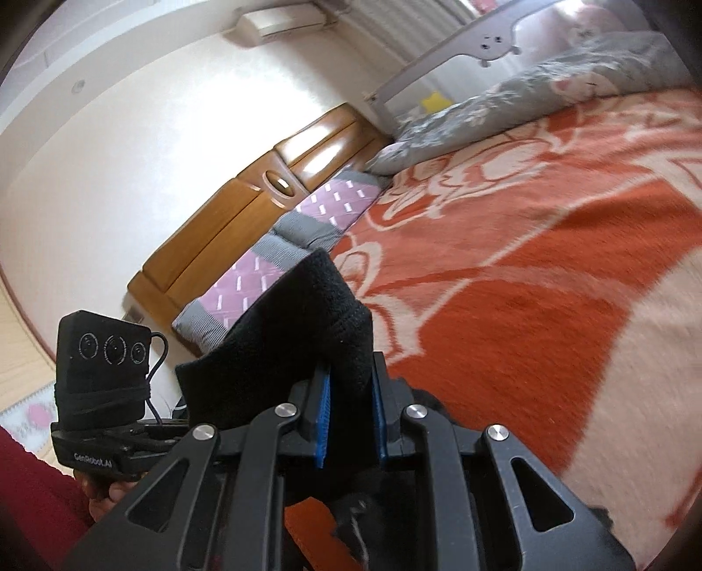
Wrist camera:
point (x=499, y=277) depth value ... 33.1 centimetres
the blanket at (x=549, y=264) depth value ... 27.1 centimetres
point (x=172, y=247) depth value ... 102.4 centimetres
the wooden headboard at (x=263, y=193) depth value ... 127.3 centimetres
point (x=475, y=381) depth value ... 24.9 centimetres
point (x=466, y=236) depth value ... 46.7 centimetres
